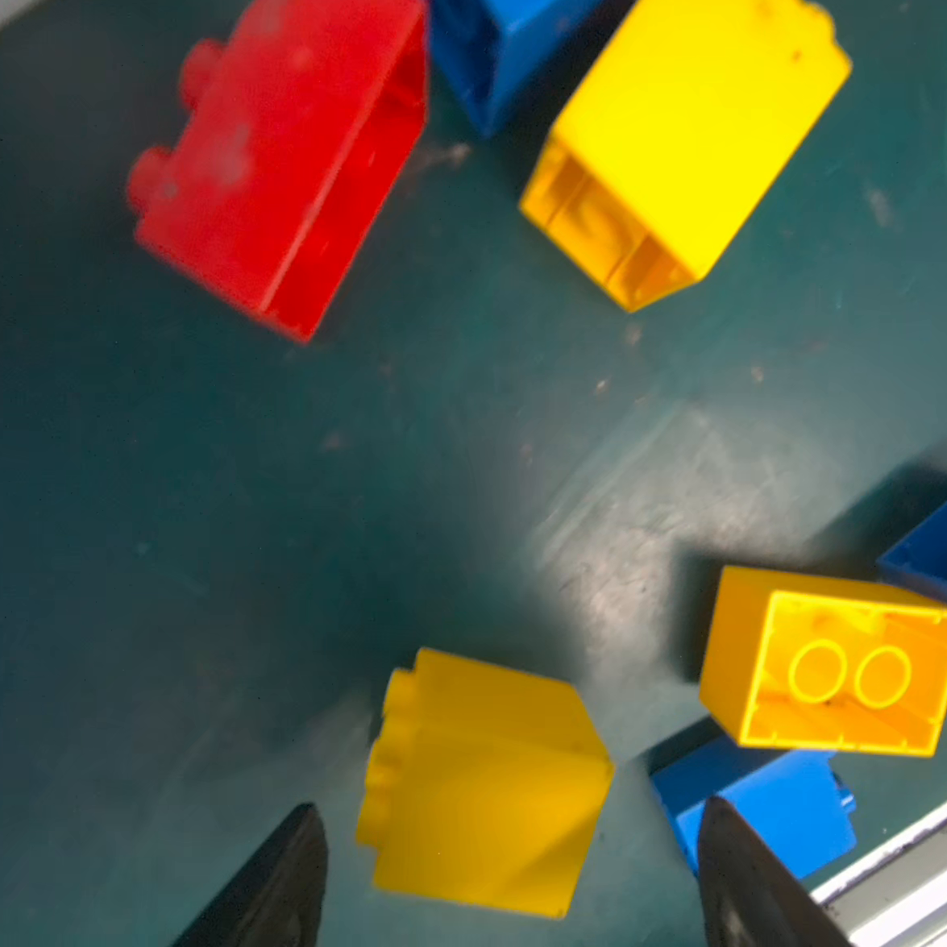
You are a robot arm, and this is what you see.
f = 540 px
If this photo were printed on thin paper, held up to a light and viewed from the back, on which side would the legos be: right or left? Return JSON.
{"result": "left"}

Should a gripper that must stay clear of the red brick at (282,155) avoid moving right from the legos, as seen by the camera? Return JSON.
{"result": "no"}

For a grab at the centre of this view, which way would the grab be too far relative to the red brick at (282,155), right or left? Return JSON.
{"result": "right"}

